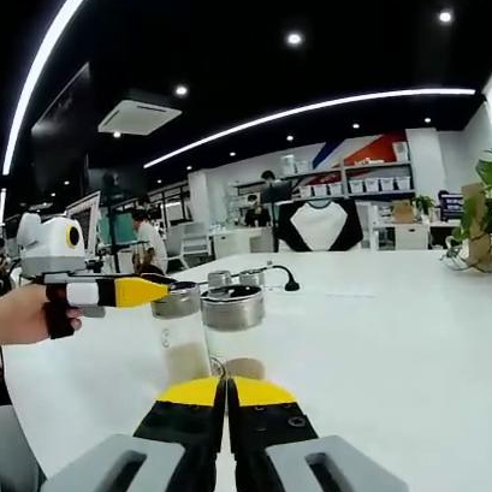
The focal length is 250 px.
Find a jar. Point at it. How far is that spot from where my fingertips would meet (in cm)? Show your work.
Where the fingertips would meet: pixel (246, 367), depth ≈ 12.8 cm
Jar: pixel (232, 308), depth ≈ 19.4 cm
Forward = object depth − fingertip depth = 19.4 − 12.8 = 6.6 cm
Right of the fingertips ≈ -0.6 cm
Down from the fingertips ≈ -2.0 cm
Straight-line distance = √(forward² + right² + down²) = √(6.6² + (-0.6)² + (-2.0)²) = 6.9 cm
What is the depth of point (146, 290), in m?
0.22
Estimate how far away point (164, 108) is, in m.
2.74
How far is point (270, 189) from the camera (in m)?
3.98
